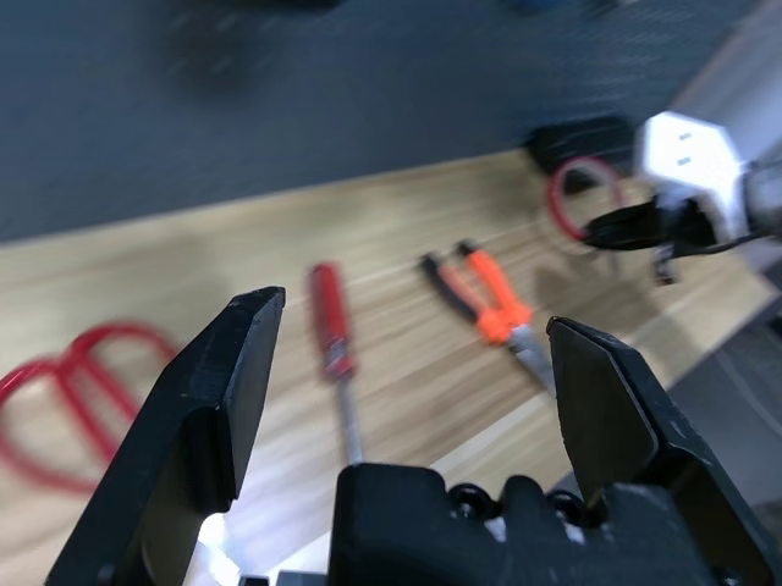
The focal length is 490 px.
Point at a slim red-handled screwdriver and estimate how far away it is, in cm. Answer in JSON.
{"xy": [326, 298], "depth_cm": 32.1}
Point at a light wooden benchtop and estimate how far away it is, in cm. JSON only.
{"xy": [449, 403], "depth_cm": 31.2}
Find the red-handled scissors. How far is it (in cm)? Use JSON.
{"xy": [77, 360], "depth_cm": 26.5}
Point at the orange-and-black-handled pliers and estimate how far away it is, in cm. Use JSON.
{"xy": [501, 320], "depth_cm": 35.8}
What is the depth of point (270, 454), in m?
0.267
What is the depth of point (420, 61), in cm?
36.1
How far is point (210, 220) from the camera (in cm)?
35.1
